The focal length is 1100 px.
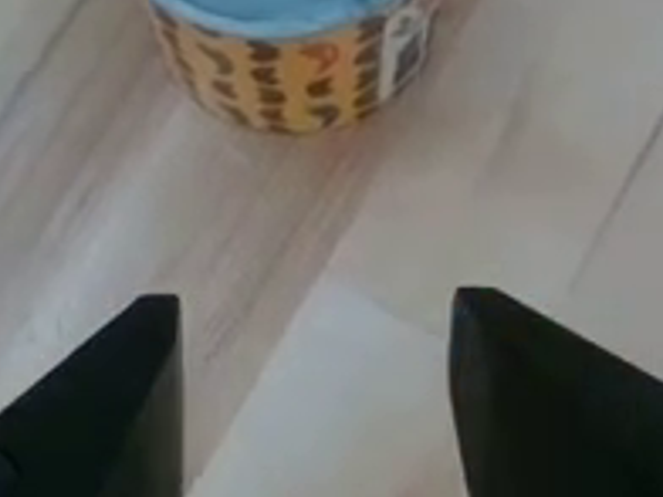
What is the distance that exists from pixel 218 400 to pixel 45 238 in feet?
0.16

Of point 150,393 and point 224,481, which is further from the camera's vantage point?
point 224,481

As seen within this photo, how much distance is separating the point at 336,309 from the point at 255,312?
0.054ft

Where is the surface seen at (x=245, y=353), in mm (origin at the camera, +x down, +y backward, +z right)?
(21, -224, -18)

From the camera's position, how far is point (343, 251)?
22.8 centimetres

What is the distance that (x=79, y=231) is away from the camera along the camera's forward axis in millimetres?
228

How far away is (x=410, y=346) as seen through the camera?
0.22 m

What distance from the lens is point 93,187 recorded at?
0.23 m

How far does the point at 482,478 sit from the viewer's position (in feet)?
0.33

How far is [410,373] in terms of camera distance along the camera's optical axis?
22.3 cm

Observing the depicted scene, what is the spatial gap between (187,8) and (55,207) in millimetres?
72

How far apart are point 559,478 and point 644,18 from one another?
6.84 inches

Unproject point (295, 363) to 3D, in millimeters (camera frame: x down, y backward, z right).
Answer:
(23, -223, -8)

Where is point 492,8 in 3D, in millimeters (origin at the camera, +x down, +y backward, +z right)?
(-52, -237, 34)

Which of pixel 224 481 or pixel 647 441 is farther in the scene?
pixel 224 481

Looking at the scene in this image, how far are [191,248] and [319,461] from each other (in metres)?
0.05

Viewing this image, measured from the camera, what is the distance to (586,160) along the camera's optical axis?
0.758 ft

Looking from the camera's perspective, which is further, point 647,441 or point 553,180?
point 553,180

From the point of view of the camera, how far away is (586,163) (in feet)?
0.76

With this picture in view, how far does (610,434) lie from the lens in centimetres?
7.7
